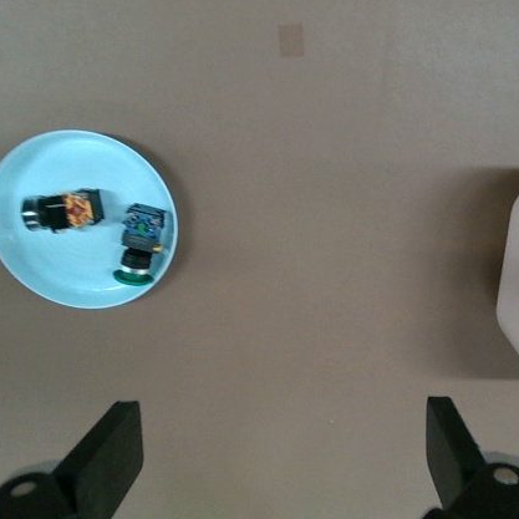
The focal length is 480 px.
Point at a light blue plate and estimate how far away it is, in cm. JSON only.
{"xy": [69, 264], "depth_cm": 50.6}
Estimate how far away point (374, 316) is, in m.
0.548
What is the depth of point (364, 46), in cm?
46.9
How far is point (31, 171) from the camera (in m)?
0.476
